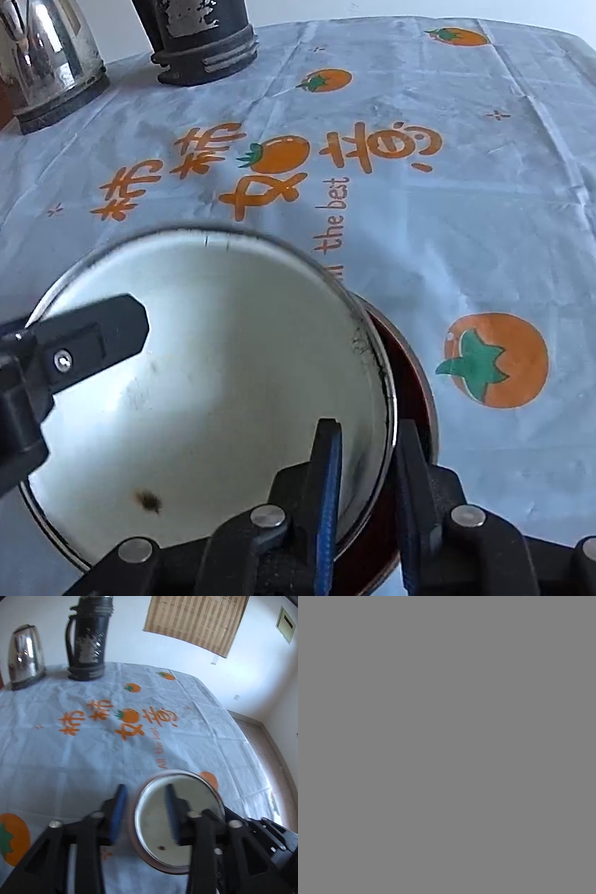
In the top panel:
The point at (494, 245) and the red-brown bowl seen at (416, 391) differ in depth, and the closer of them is the red-brown bowl seen at (416, 391).
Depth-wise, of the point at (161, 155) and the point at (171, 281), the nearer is the point at (171, 281).
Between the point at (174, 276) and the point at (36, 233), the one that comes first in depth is the point at (174, 276).
